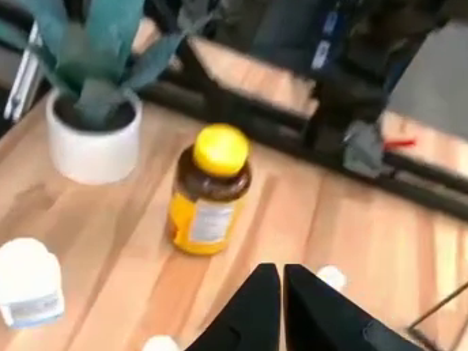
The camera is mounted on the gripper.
The white bottle is located 29.5cm from the end effector's fingertips.
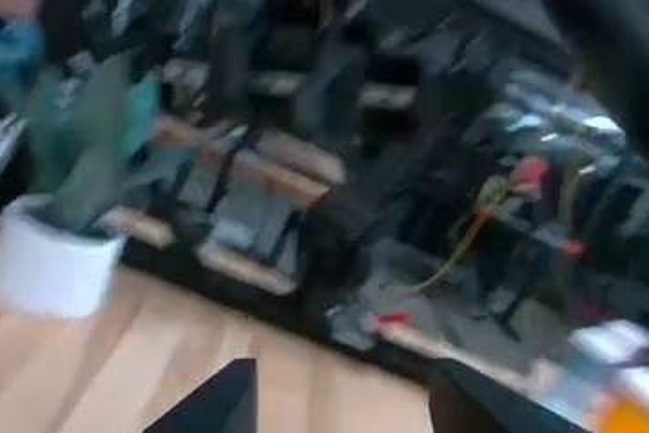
The white cap located at 642,383 is located 28.9cm from the end effector's fingertips.
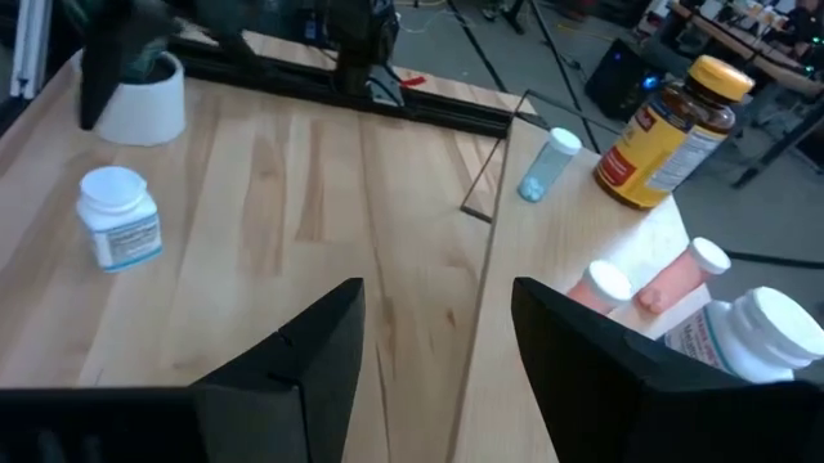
The white cap located at 713,261 is located 26.3cm from the end effector's fingertips.
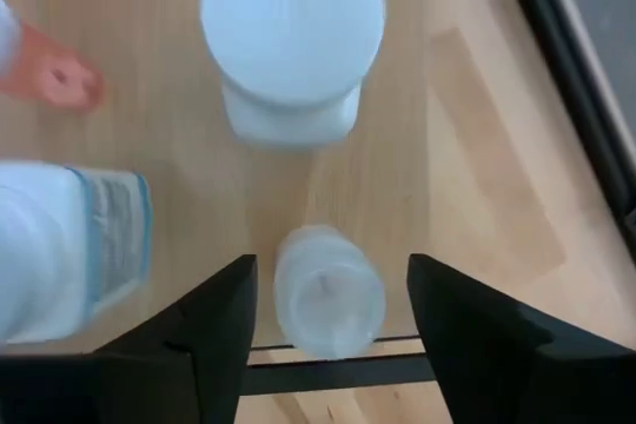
The bottle located at 42,225 is located 8.2cm from the end effector's fingertips.
